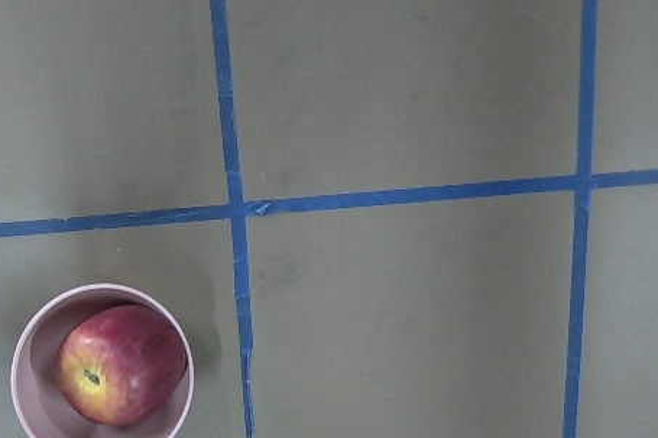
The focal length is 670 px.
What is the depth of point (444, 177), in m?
0.455
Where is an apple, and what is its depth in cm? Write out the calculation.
Position in the image: (122, 360)
Edges: (65, 398), (176, 331)
Span in pixels = sqrt((176 - 65)^2 + (398 - 331)^2) = 130 px
Actual span ≈ 8.6 cm
Depth = focal length * actual span / span in pixels = 670 * 8.6 / 130 = 44.3 cm
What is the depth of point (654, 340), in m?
0.484
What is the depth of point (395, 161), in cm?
45.2
